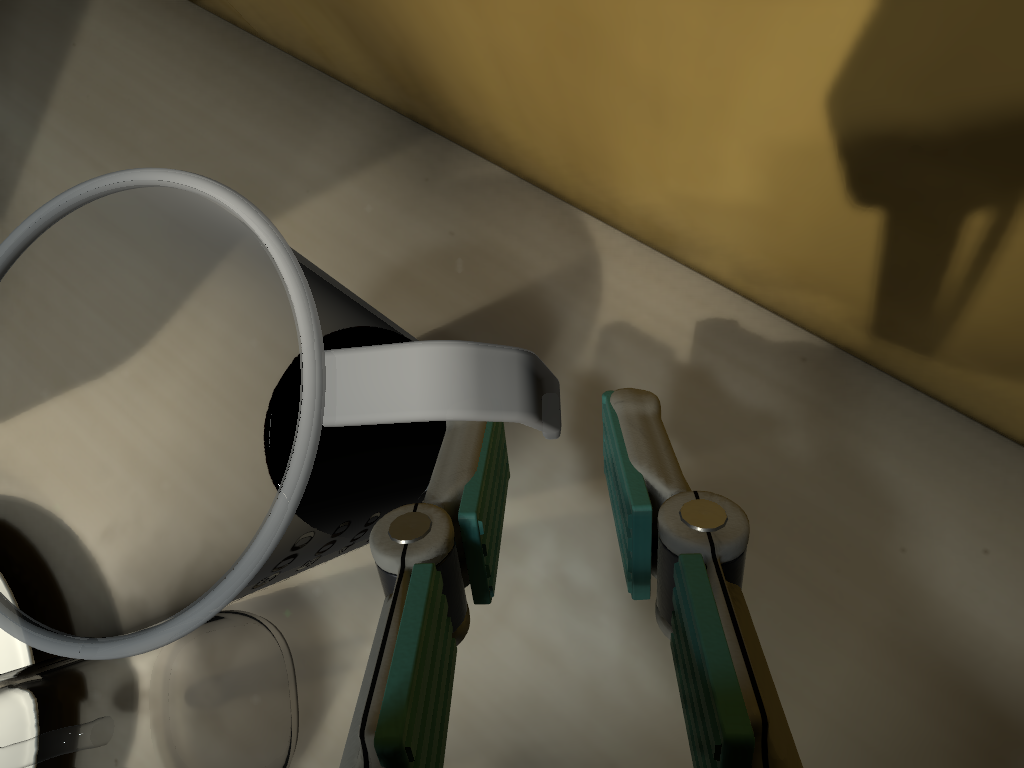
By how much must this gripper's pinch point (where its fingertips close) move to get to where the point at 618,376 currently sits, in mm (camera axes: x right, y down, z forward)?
(32, -23, 90)

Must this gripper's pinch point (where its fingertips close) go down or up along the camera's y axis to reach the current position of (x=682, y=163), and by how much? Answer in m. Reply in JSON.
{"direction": "up", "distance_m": 0.079}

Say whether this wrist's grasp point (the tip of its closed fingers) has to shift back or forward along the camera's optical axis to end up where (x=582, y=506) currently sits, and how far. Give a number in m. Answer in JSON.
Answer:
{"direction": "forward", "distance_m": 0.087}

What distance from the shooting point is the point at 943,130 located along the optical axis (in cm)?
9.3

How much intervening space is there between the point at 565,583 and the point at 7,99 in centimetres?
42.1

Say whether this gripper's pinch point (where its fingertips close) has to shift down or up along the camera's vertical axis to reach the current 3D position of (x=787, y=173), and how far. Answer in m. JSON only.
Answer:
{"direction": "up", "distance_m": 0.068}

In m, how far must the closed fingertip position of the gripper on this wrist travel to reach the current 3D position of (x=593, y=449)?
0.092

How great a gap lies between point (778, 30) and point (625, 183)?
0.310 ft

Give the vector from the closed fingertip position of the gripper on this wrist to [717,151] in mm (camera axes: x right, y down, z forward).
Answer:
(40, -76, 4)

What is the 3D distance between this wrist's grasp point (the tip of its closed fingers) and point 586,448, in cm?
9.2

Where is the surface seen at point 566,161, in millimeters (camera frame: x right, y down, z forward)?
(19, -78, 202)

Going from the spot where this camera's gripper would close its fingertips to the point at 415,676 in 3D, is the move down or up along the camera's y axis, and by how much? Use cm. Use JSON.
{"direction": "down", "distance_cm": 2.0}

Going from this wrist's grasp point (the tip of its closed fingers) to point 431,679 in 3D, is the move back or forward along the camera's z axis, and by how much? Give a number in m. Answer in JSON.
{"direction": "back", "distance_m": 0.049}

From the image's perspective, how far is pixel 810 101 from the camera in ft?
0.345

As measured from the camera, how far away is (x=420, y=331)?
9.82 inches

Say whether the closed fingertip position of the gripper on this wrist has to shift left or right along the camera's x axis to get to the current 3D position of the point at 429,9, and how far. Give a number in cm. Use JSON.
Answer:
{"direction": "left", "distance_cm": 3.3}

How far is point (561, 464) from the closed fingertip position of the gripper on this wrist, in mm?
92

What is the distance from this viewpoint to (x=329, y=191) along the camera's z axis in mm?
272

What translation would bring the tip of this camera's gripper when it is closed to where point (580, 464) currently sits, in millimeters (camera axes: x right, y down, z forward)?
(17, 11, 89)

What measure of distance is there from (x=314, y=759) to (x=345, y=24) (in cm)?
28.7
